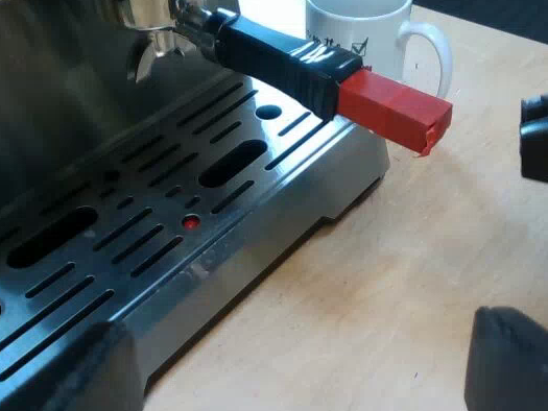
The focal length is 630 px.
In the real scene, point (x=258, y=234) and point (x=254, y=54) are separated by 11cm, point to point.
Measured point to point, point (x=282, y=86) and point (x=327, y=109) are 3cm apart.
From where the picture was taken, point (x=212, y=306) is about 35cm away.
Point (x=254, y=54) sits 30cm from the camera.
Looking through the camera, point (x=282, y=86) is about 30cm away.
Comparing point (x=163, y=79) with point (x=327, y=109), the nearer to the camera is point (x=327, y=109).
The distance between the lens and point (x=258, y=234) is 37cm.
In the real scene, point (x=212, y=306) and point (x=163, y=79) are separated by 17cm, point to point.
